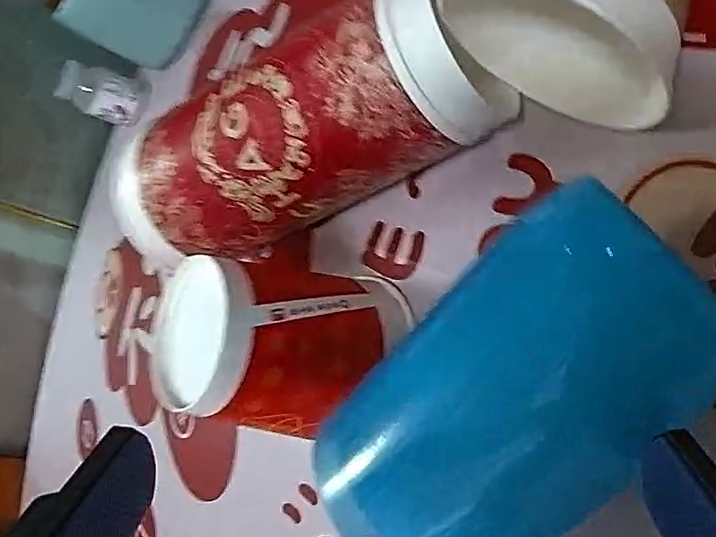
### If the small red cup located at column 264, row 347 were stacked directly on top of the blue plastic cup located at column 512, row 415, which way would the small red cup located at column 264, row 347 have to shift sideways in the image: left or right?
Right

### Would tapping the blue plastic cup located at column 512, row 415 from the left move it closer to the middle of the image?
No

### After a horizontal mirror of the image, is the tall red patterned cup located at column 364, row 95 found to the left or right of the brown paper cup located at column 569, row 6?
Right

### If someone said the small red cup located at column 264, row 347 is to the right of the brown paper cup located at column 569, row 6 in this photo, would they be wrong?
Yes

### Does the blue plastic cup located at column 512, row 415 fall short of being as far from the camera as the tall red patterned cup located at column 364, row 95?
Yes

